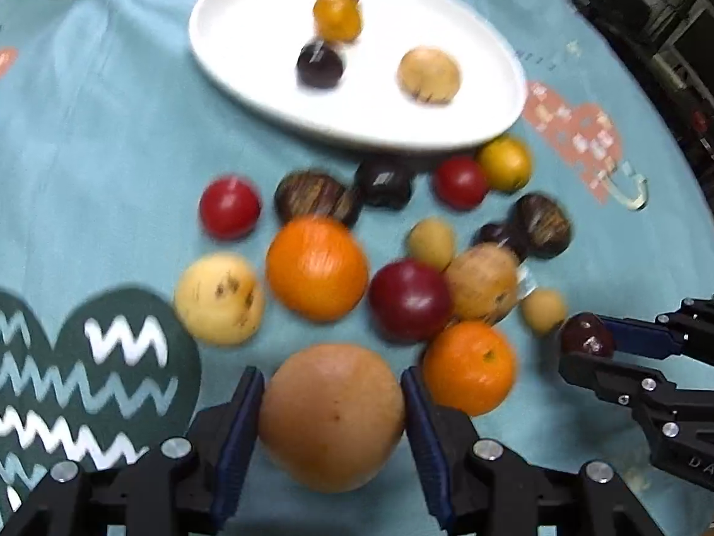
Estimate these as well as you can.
Can I get the width of the large orange at pixel (318,270)?
4.4 centimetres

Work out whether the white oval plate or the large orange at pixel (318,270) is the more distant one.
the white oval plate

